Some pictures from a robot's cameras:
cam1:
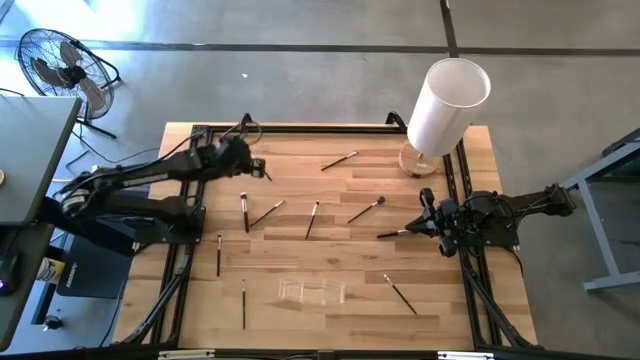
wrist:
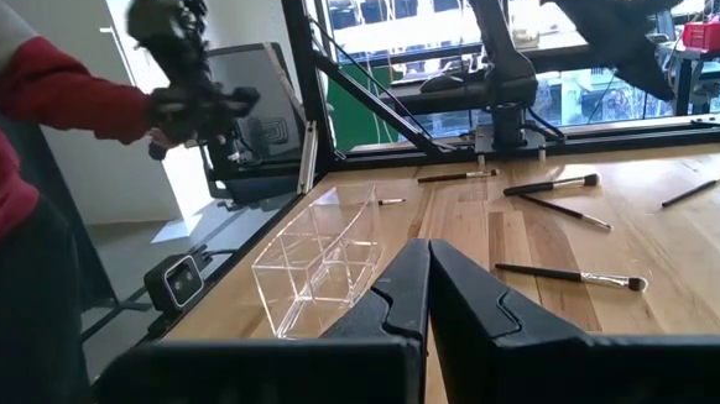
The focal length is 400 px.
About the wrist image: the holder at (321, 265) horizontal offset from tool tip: left 9.8 cm
